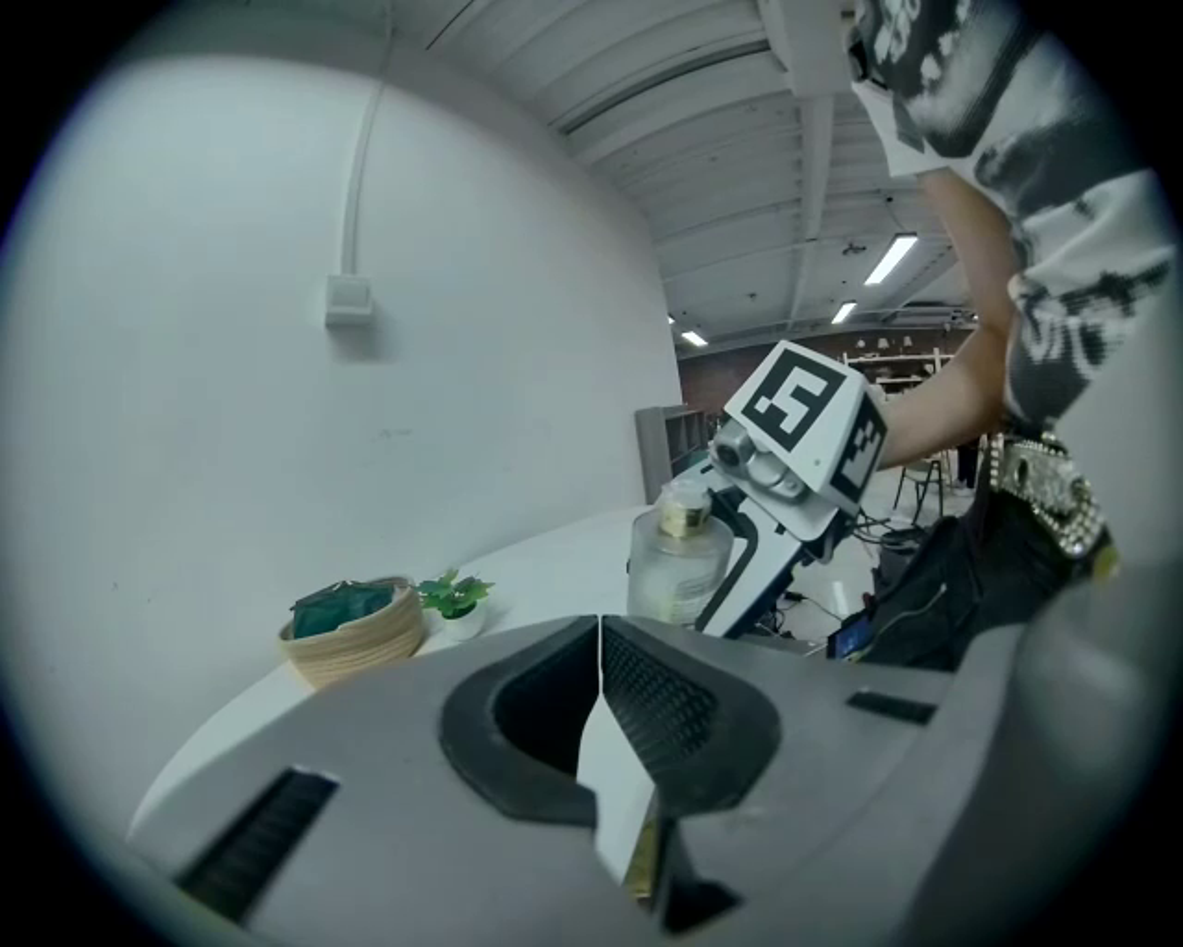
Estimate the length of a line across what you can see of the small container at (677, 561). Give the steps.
Real span ≈ 6.2 cm
Opposite edges: (630, 545), (729, 558)
Span in pixels = √((729 − 630)² + (558 − 545)²) = 100 px
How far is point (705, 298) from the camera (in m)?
3.738
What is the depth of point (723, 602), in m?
0.151
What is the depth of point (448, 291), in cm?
57.7
